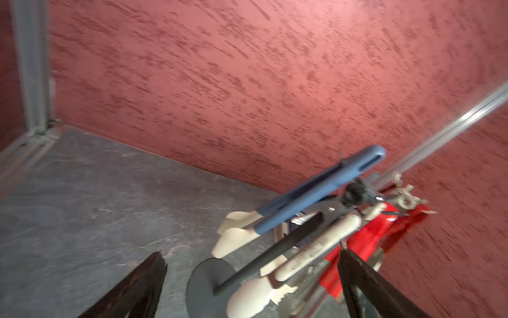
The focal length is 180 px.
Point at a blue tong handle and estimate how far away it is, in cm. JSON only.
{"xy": [357, 163], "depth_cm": 18.5}
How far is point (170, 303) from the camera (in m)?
0.362
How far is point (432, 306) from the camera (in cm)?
61.2
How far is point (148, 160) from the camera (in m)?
0.544
